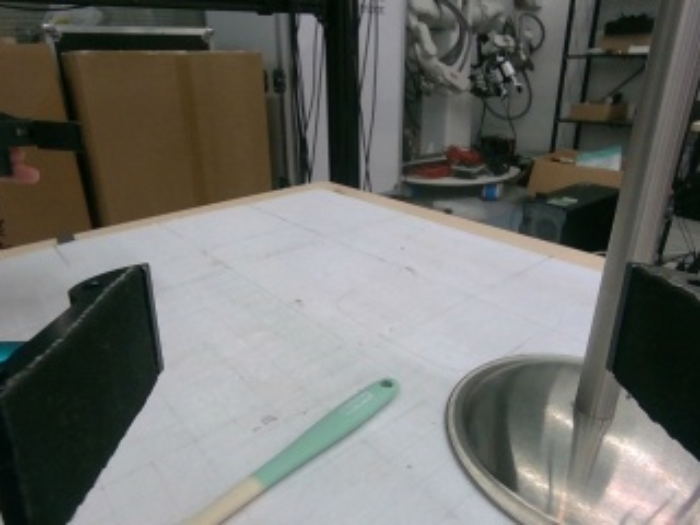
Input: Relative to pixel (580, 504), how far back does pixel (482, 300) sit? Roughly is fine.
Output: 7 inches
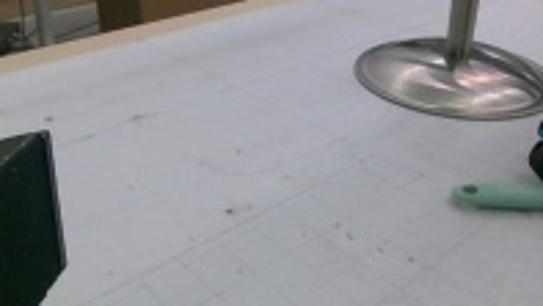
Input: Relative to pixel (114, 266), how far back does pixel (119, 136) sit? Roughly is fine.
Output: 4 inches
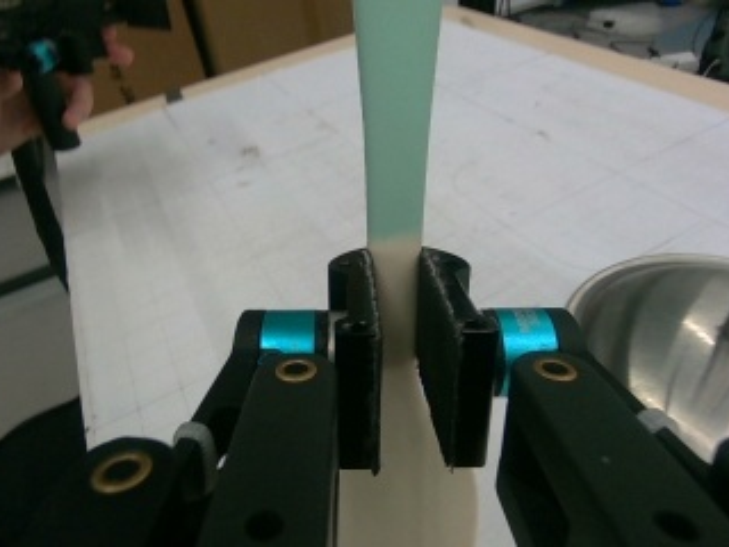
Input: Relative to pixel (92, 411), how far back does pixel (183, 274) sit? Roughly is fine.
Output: 3 inches
